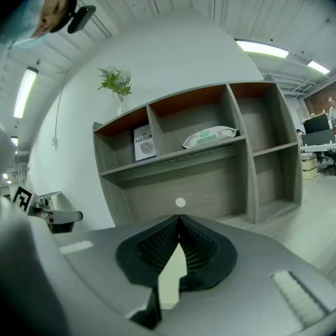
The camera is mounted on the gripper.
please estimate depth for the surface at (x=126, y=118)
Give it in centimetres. Looks like 40.1 cm.
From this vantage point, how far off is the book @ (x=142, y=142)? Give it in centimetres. It's 46.9 cm away.
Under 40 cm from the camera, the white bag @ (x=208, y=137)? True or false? true
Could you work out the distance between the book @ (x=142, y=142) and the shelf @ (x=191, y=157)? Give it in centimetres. ~24.6 cm
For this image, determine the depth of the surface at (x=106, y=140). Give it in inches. I'd estimate 19.7 in.
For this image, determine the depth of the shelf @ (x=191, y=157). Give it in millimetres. Roughly 424 mm from the viewpoint.
